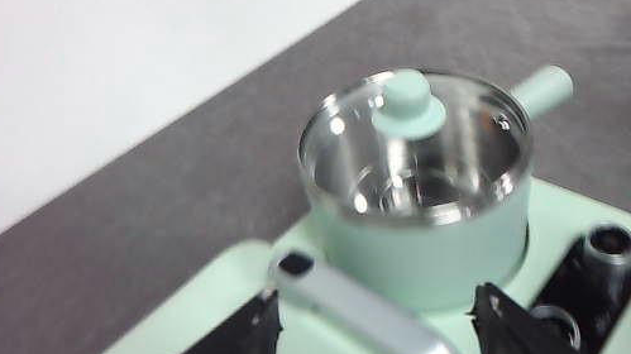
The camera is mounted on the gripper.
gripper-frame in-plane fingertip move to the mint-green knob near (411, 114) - 2.0 centimetres to the right; 2.5 centimetres down
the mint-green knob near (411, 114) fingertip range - 24.7 centimetres
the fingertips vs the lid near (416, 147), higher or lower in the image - lower
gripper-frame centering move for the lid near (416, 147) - 2.4 centimetres to the right; 4.8 centimetres down
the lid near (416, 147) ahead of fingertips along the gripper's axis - 24.8 centimetres
